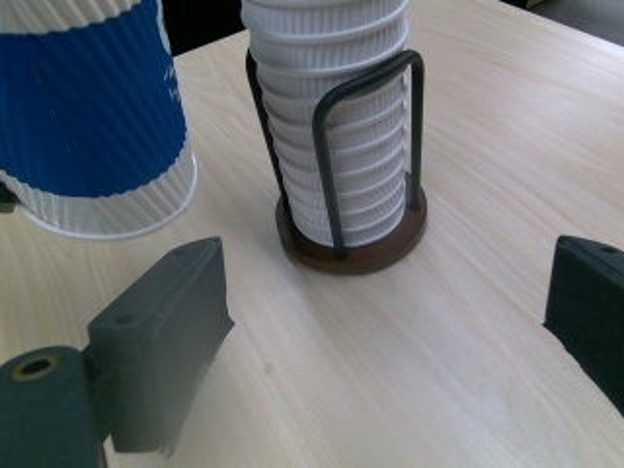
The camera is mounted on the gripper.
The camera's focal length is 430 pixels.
Subtracting the depth of the spot at pixel (211, 408) from that of the spot at pixel (244, 248) gives 70 mm.
Measured from the camera, the spot at pixel (135, 369) is 68 mm away.
Seen from the camera, the spot at pixel (492, 270) lies at a depth of 261 mm.
Of the spot at pixel (22, 49) and the spot at pixel (295, 112), the more distant from the viewpoint is the spot at pixel (295, 112).
The spot at pixel (246, 316) has a depth from the camera of 268 mm.
A string stretched from the spot at pixel (22, 49) to the spot at pixel (246, 316) would measure 192 mm.
